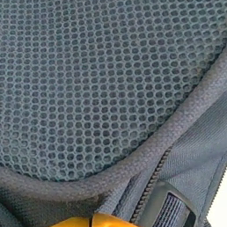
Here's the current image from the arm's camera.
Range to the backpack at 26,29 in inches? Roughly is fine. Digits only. 4
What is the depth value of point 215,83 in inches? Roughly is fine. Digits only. 3
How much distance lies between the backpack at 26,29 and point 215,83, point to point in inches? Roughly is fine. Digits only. 2
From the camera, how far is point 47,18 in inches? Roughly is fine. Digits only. 4
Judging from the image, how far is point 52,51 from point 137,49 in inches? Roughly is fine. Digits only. 1
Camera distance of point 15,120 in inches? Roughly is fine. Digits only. 3
